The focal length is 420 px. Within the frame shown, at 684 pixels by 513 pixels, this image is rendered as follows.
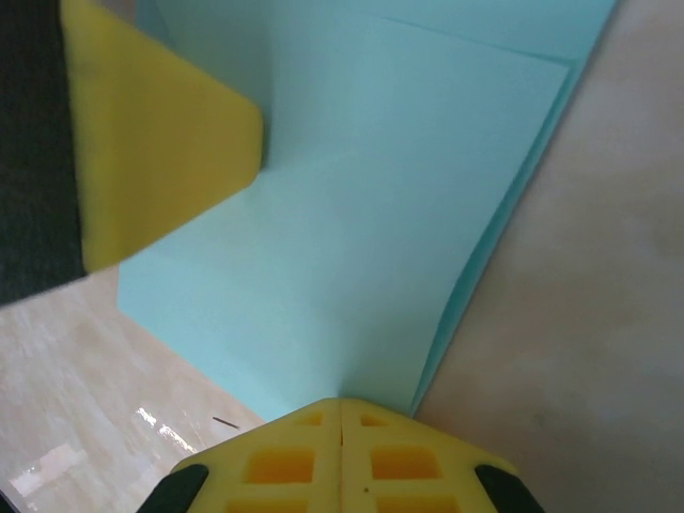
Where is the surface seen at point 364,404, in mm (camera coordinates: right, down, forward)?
(5, 29, 85)

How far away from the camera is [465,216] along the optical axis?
0.067 metres

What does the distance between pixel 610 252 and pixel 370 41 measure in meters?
0.049

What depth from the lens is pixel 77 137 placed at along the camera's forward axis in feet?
0.152

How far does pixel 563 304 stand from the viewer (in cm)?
6.3

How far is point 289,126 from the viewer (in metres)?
0.080

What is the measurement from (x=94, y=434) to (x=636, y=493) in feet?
0.551

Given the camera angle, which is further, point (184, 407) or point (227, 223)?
point (184, 407)

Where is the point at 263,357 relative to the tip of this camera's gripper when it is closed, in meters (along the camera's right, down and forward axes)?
(-0.019, -0.013, 0.005)

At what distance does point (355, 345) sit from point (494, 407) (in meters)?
0.028

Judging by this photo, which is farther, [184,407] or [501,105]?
[184,407]

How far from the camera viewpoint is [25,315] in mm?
163

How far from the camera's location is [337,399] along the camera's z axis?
0.088 m

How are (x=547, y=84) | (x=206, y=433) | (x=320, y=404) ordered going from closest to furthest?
(x=547, y=84), (x=320, y=404), (x=206, y=433)

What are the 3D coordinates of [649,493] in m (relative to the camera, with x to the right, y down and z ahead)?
(0.046, 0.035, 0.063)

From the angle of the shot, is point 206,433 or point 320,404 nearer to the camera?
point 320,404

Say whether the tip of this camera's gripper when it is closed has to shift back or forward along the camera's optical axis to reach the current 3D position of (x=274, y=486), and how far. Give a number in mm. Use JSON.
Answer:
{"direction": "back", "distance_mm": 35}

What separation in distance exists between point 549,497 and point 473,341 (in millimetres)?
30

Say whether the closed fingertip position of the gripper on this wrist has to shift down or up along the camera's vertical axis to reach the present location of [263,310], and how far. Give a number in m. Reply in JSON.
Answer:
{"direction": "up", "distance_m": 0.024}

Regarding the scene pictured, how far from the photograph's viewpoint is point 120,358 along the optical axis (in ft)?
0.436

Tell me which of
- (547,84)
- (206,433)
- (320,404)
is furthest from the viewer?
(206,433)

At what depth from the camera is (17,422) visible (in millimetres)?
194

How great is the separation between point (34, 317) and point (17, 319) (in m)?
0.016

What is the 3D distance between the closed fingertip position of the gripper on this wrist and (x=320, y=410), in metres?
0.013

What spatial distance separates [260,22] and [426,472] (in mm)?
85

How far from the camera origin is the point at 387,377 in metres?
0.082

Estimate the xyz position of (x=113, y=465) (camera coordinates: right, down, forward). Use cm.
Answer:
(-8.4, 7.5, 15.3)
